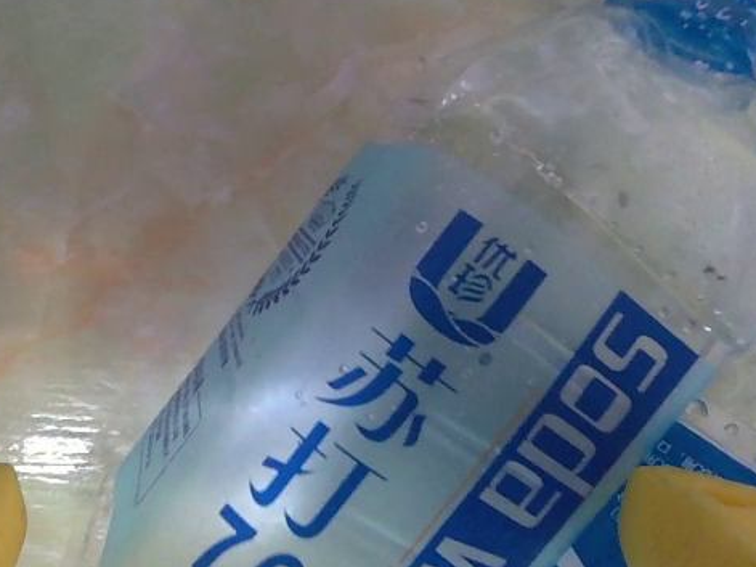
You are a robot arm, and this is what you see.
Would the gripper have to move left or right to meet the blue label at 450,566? Right
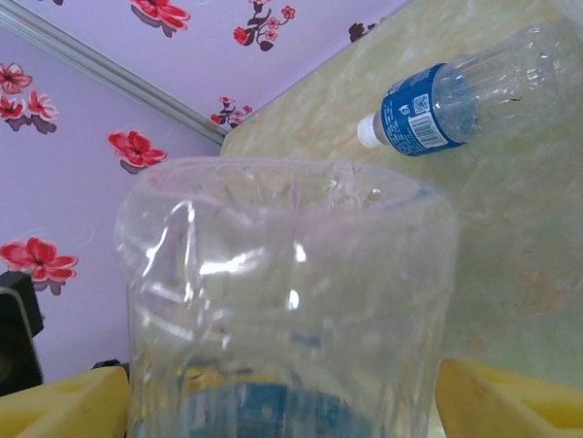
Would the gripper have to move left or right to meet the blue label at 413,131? Right
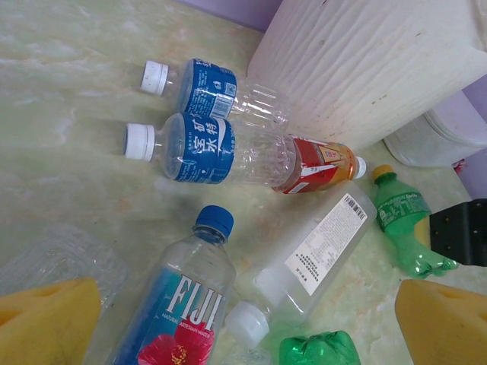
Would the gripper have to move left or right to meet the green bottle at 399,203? Right
